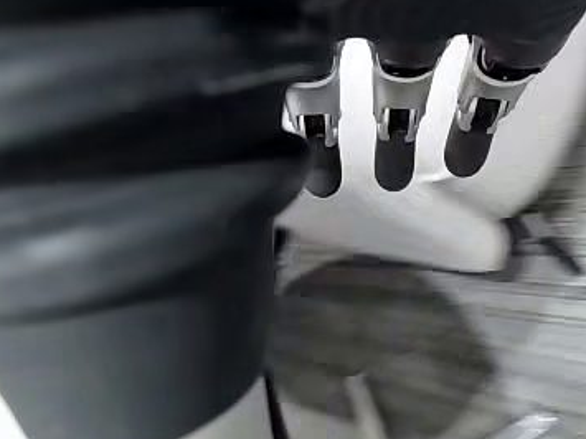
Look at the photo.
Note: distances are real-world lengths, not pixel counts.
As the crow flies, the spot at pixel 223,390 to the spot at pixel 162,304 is 1.7 cm.
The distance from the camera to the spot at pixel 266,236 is 6.4 cm.
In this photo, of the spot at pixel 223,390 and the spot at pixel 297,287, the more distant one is the spot at pixel 297,287.
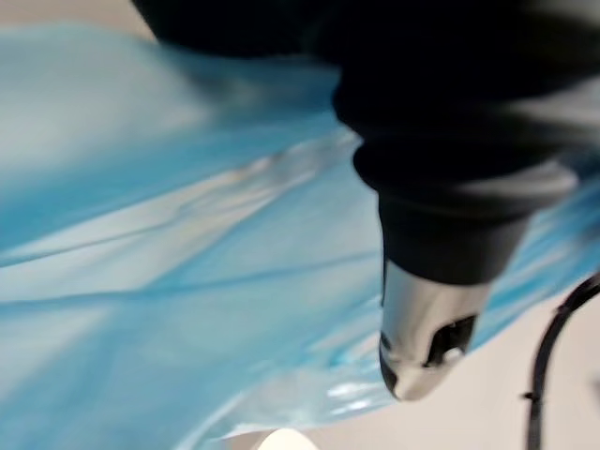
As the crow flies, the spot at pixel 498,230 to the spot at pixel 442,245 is 1.9 cm.
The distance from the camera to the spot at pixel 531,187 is 9.4 cm.
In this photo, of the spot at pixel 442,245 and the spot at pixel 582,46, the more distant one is the spot at pixel 442,245.
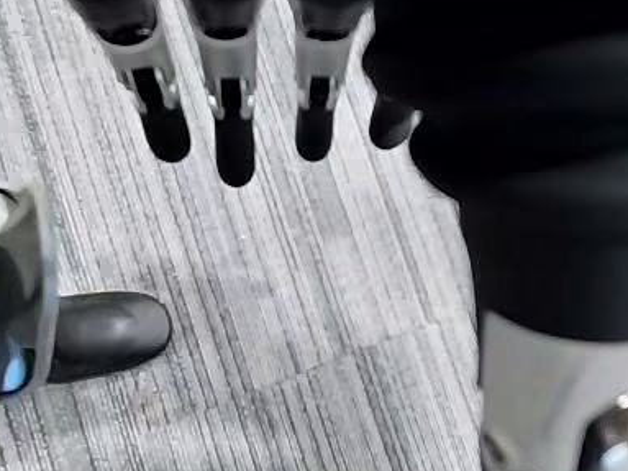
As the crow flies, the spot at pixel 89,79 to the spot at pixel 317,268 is 27.9 cm.
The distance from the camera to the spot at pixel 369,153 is 53.8 cm.
